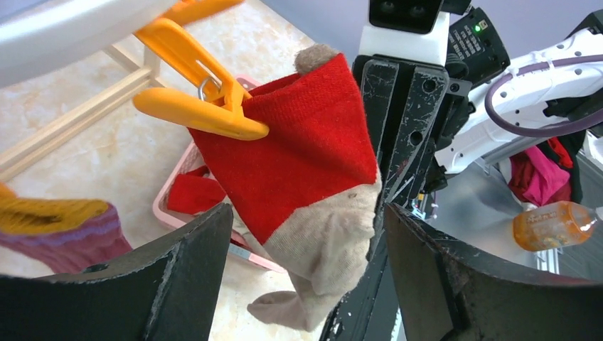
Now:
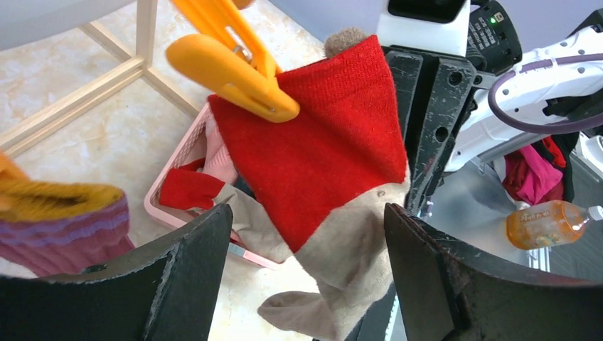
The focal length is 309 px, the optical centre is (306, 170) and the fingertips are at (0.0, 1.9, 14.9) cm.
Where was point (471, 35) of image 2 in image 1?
[457, 43]
